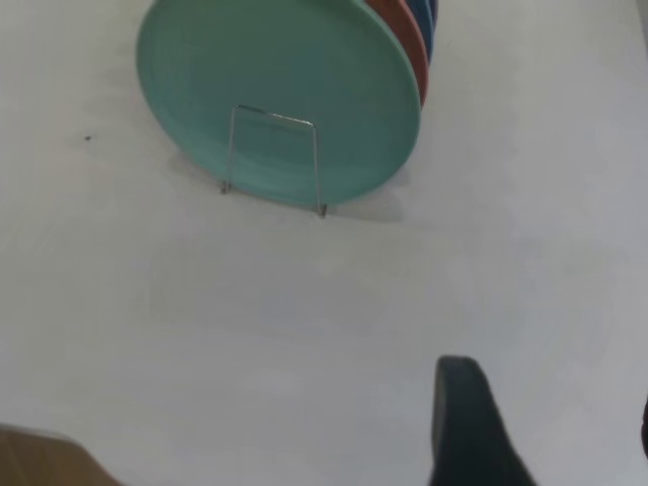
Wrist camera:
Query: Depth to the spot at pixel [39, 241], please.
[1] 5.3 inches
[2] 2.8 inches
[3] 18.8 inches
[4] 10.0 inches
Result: [3] 18.8 inches
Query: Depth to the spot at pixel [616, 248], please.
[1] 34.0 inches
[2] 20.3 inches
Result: [2] 20.3 inches
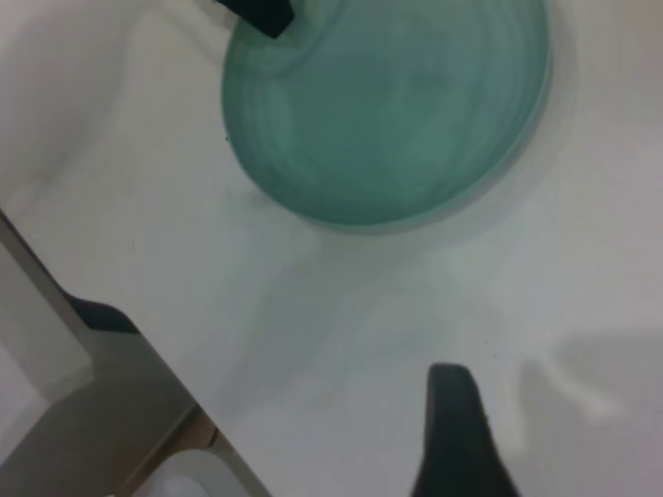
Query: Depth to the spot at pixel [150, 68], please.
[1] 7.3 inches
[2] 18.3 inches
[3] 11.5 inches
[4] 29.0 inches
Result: [2] 18.3 inches
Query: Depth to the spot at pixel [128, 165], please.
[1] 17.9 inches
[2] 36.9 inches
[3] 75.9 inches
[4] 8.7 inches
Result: [1] 17.9 inches
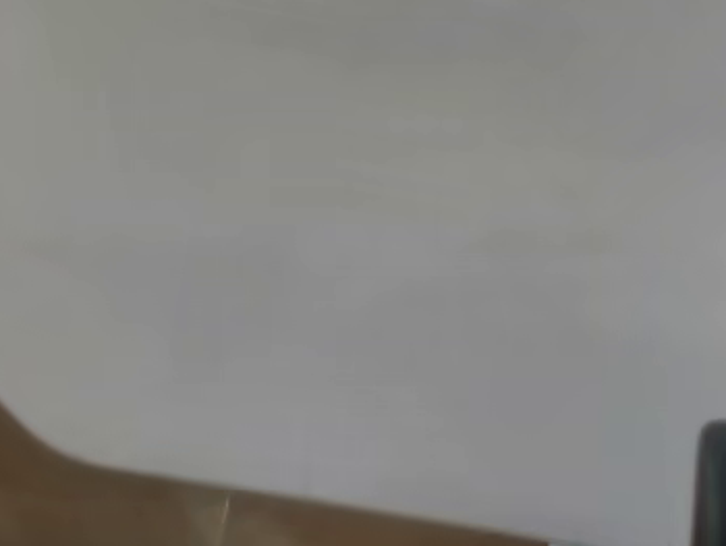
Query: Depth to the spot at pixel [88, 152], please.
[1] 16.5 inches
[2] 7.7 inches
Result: [1] 16.5 inches
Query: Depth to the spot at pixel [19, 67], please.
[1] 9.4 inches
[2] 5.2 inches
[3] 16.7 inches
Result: [3] 16.7 inches
